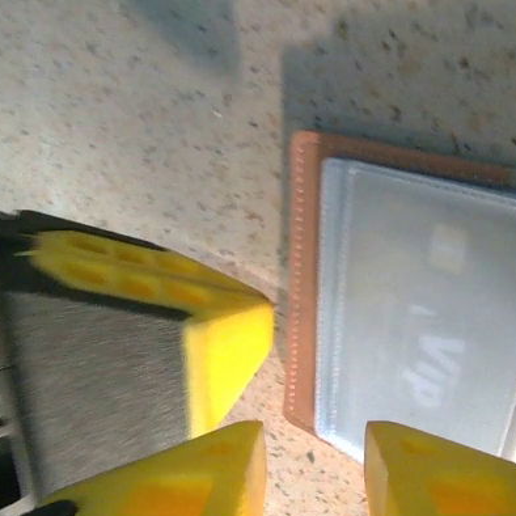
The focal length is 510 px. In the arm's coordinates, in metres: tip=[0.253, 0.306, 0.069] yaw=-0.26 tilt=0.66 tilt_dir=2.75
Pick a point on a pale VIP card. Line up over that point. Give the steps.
Pale VIP card: at (436, 350)
Where the gripper would land: (429, 339)
Gap right in the image: about 0.002 m
Gap up in the image: about -0.003 m
Image right, in the arm's axes = (cos(yaw), sin(yaw)) = (cos(-0.26), sin(-0.26)) = (0.966, -0.257)
Image up, in the arm's axes = (-sin(yaw), cos(yaw)) = (0.257, 0.966)
Move = gap right * image right + gap up * image up = 0.002 * (0.966, -0.257) + (-0.003) * (0.257, 0.966) = (0.001, -0.003) m
Target = tip + move = (0.253, 0.306) + (0.001, -0.003) = (0.254, 0.303) m
Distance to move = sqrt(0.001^2 + (-0.003)^2) = 0.003 m
Lined up before moving (within 0.02 m)? 0.003 < 0.02, so yes
